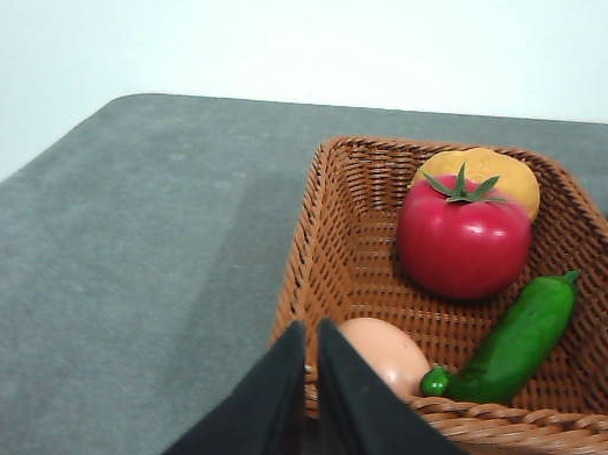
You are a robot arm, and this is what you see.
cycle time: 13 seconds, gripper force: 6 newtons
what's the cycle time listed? the cycle time is 13 seconds.
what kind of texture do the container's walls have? a woven, wicker-like texture
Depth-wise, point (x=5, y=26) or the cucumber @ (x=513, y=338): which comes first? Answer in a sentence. Between point (x=5, y=26) and the cucumber @ (x=513, y=338), the one more in the foreground is the cucumber @ (x=513, y=338).
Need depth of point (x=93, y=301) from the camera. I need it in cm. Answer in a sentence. In camera coordinates, point (x=93, y=301) has a depth of 34 centimetres.
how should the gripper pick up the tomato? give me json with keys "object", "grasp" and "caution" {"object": "tomato", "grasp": "come in from above and close gently around the round sides", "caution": "avoid catching the leafy top and don't bump the yellow-orange item behind it"}
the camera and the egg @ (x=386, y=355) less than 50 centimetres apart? Yes
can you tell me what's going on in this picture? a brown woven basket sits on a grey surface with a pale background behind it. inside are a red tomato, a long green vegetable, a brownish egg-shaped item and a rounded yellow-orange item partly hidden behind the tomato. the dark tips of a gripper poke in at the bottom.
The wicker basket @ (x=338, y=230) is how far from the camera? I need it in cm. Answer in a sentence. The wicker basket @ (x=338, y=230) lies at roughly 37 centimetres from the camera.
